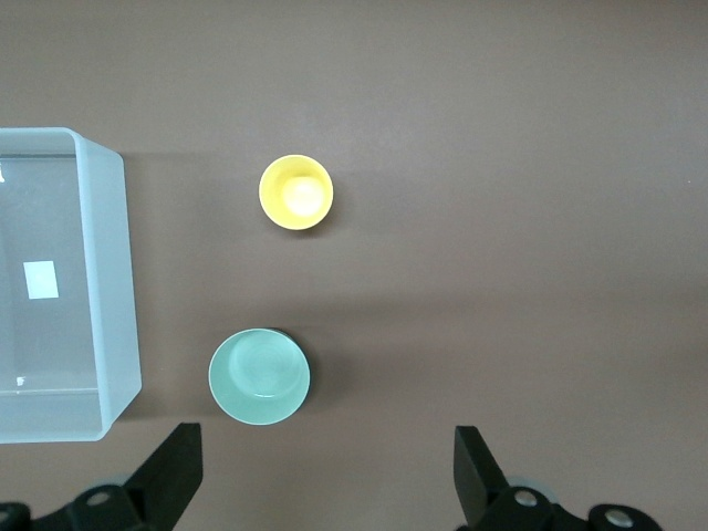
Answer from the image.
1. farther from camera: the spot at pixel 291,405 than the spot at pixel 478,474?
Yep.
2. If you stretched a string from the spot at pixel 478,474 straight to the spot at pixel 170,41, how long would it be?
55.8 cm.
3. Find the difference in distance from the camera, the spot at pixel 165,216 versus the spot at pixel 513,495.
42.1 cm.
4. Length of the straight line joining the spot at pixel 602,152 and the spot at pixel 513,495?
54.5 cm.
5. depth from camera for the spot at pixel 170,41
49.6 cm.
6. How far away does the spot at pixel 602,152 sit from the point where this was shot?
53.3 cm.
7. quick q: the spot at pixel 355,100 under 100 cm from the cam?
Yep.
